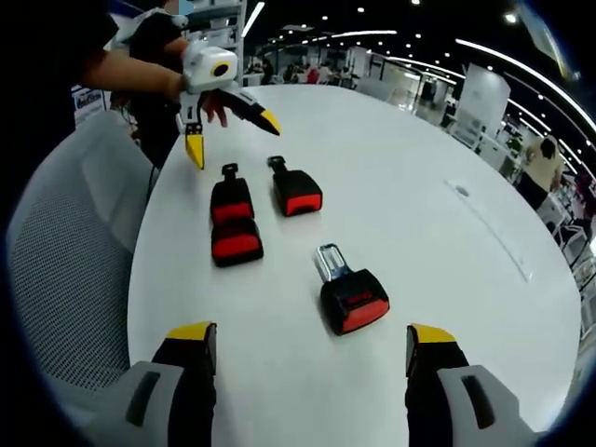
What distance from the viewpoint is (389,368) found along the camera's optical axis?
0.13 metres

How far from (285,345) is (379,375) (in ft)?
0.29

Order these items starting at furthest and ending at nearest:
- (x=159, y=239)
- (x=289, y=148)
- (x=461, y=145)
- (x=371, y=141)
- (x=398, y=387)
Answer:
(x=461, y=145)
(x=371, y=141)
(x=289, y=148)
(x=159, y=239)
(x=398, y=387)

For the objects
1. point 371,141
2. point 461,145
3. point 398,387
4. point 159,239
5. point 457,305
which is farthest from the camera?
point 461,145

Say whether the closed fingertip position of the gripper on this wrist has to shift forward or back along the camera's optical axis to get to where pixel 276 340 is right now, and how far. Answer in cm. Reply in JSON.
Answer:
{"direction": "forward", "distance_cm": 2.4}

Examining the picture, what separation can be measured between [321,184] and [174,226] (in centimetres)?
22.5

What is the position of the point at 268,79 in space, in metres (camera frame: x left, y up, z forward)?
(0.905, 3.852, 3.884)

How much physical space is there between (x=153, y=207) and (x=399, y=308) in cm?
36.7

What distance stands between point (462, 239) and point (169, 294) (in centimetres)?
40.5

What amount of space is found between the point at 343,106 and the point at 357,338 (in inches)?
34.87

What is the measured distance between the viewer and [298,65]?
411.7 centimetres

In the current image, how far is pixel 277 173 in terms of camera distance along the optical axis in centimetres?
26.7

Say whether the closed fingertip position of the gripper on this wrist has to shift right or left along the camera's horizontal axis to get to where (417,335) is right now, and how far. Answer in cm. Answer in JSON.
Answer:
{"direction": "right", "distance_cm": 6.0}

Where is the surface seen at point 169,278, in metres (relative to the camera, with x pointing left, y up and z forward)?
(0.147, -0.052, 0.176)

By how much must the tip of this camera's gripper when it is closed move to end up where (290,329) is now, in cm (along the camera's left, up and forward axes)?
(1.6, -2.4, 3.2)

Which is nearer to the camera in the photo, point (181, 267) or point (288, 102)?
point (181, 267)

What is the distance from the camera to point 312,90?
1.05m

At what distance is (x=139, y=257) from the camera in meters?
0.19

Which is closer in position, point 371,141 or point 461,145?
point 371,141

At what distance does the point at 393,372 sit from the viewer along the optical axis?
0.13 m

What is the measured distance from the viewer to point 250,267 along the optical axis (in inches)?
7.75

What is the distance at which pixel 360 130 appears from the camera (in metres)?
0.51

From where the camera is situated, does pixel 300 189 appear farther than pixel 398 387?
Yes

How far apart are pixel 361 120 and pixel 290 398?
749mm

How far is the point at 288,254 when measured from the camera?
0.693ft

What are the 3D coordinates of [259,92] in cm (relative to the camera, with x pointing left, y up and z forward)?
(26.6, 82.1, 94.1)

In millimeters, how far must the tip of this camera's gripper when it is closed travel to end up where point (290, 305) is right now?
51
